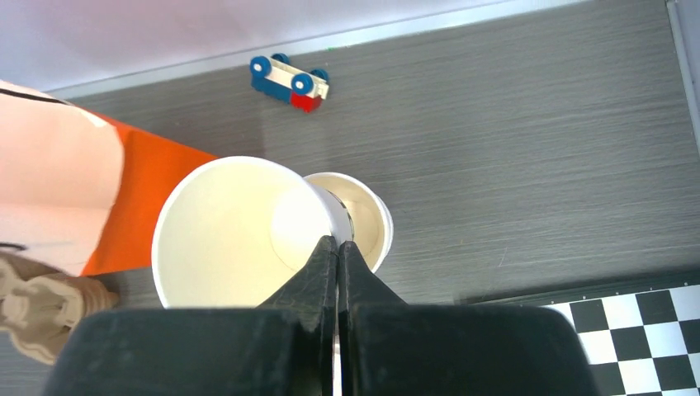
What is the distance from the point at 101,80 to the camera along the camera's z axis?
573mm

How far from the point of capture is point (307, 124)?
50.8 centimetres

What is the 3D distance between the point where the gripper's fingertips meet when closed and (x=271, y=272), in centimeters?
6.9

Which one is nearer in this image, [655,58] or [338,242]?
[338,242]

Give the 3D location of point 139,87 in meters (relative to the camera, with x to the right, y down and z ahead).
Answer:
(-0.325, -0.182, 0.559)

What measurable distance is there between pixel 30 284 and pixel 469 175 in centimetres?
59.3

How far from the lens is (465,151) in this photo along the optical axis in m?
0.470

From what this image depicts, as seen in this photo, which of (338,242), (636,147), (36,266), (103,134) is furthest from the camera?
(36,266)

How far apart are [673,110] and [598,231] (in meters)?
0.175

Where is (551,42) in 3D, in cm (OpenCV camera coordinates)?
(27.2, -21.1, 46.6)

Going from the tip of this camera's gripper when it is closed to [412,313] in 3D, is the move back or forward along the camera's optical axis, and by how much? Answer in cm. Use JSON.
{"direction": "back", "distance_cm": 11.5}

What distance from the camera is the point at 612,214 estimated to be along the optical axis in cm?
43.5

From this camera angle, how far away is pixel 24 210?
255 mm

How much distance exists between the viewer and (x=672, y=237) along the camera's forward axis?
0.422 meters

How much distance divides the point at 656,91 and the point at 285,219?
505mm

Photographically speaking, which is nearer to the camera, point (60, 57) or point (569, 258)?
point (569, 258)

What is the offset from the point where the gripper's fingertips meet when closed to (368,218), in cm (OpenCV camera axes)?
(2.0, -0.6, 11.5)

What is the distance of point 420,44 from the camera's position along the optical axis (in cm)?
49.4

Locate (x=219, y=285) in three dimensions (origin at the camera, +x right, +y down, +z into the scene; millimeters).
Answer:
(-63, 42, 178)

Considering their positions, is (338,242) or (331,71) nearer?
(338,242)

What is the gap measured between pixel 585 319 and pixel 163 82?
0.663 metres

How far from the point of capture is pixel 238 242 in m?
0.193

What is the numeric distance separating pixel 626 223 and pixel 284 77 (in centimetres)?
46.8

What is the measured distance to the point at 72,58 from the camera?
0.516 m

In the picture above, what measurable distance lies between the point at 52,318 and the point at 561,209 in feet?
2.292

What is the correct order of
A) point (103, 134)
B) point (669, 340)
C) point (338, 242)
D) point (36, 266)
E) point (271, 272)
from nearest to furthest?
point (338, 242) < point (271, 272) < point (103, 134) < point (669, 340) < point (36, 266)

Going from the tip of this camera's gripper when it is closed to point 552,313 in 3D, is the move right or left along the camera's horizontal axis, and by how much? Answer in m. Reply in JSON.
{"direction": "right", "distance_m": 0.023}
